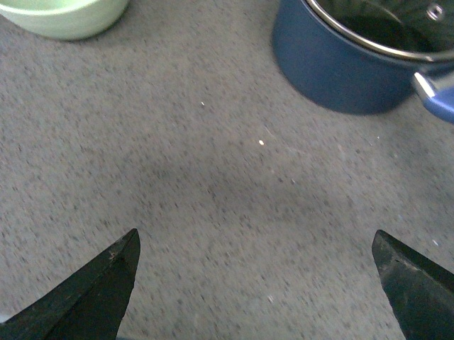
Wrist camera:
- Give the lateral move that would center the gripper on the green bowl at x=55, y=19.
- It comes to 14.5 cm to the left.
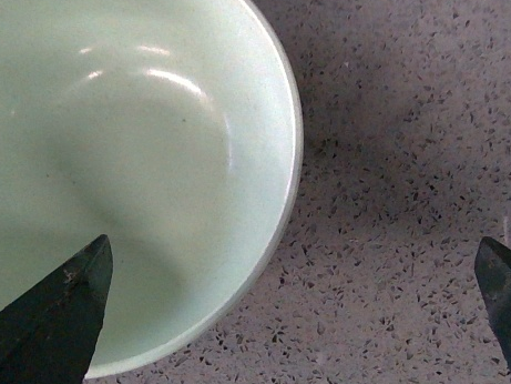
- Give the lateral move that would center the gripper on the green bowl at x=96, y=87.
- It comes to 7.2 cm to the left.
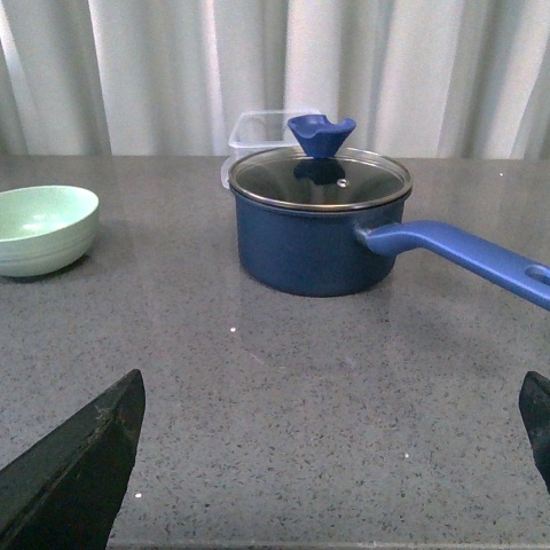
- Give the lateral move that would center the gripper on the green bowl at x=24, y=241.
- It comes to 23.4 cm to the left.
